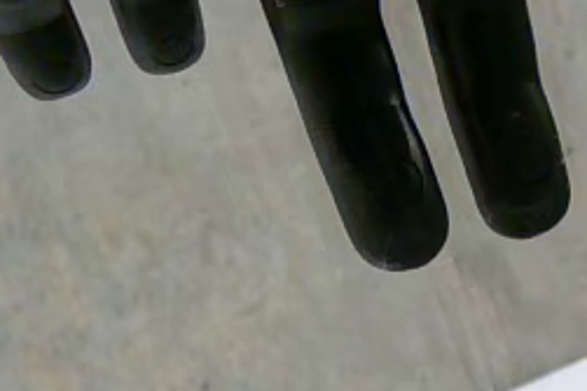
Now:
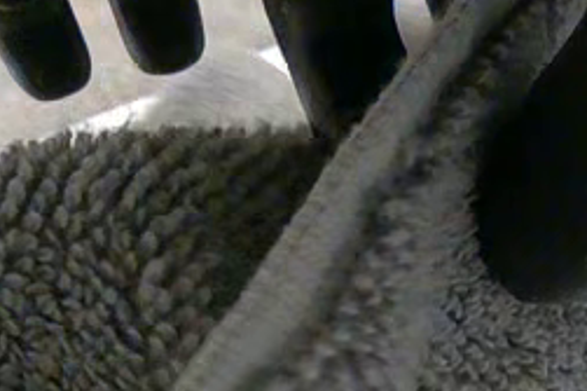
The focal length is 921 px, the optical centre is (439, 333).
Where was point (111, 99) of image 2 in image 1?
[486, 390]
